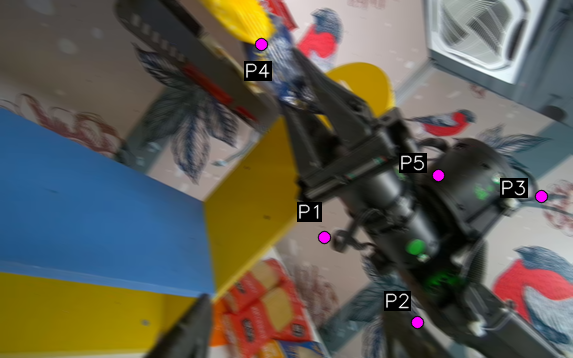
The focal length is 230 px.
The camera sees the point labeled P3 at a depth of 23.3 inches.
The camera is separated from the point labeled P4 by 5.0 inches.
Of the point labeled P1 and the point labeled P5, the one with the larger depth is the point labeled P1.
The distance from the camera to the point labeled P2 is 2.9 inches.
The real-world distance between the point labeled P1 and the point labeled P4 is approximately 33.6 inches.
